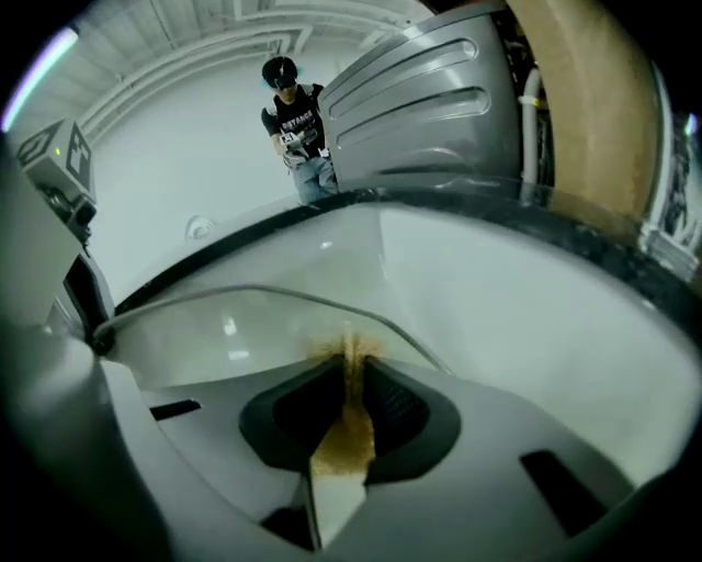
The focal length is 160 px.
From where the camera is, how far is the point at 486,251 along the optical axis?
0.080 m

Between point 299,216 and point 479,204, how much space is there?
0.126 m

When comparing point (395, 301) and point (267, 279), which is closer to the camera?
point (267, 279)

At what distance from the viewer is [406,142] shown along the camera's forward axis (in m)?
0.278

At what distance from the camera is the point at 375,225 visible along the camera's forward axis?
158 millimetres

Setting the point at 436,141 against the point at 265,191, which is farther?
the point at 265,191

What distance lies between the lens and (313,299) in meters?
0.145

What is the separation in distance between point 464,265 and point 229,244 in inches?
6.68

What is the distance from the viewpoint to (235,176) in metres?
1.323

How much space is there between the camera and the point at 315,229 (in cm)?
14.0

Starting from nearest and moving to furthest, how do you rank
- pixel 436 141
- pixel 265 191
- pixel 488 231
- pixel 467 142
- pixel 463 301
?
1. pixel 488 231
2. pixel 463 301
3. pixel 467 142
4. pixel 436 141
5. pixel 265 191

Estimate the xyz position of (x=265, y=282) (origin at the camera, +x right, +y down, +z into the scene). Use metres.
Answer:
(-0.074, 0.004, 0.131)

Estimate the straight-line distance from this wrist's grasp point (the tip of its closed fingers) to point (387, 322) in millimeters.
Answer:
65

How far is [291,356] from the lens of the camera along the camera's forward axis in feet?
0.439

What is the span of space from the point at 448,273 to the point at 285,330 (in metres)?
0.136

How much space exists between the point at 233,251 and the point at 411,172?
0.359 meters

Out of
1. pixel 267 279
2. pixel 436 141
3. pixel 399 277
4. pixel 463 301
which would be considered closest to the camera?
pixel 463 301

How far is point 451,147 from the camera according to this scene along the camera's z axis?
8.78 inches

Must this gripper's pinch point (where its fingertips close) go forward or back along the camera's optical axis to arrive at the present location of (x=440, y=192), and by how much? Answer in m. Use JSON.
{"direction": "back", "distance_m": 0.022}

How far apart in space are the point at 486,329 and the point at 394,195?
0.115 meters

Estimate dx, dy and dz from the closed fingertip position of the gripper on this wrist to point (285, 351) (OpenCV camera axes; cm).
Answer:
(-5.2, 1.1, 2.6)

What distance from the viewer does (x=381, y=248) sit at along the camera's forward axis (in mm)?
162

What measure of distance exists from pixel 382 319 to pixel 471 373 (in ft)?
0.294

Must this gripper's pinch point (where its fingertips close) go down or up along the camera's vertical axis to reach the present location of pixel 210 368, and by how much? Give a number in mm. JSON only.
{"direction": "down", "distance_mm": 30}

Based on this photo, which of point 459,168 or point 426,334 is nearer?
point 426,334

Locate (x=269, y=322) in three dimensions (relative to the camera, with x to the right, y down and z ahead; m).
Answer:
(-0.072, 0.037, 0.131)

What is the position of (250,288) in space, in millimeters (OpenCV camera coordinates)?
(-87, 8, 127)
